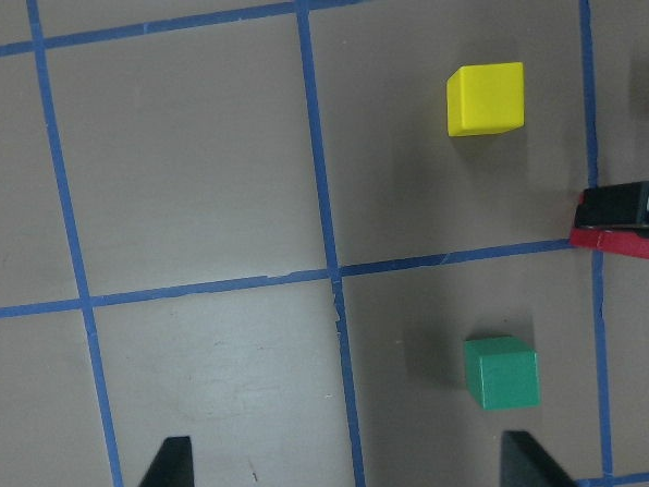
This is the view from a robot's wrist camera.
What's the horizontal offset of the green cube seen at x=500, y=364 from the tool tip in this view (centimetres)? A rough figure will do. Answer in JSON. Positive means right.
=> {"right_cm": 15}
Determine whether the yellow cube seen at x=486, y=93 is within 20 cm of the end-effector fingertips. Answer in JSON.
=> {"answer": false}
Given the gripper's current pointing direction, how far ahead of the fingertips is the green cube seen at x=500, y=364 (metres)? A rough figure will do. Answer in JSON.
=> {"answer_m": 0.26}
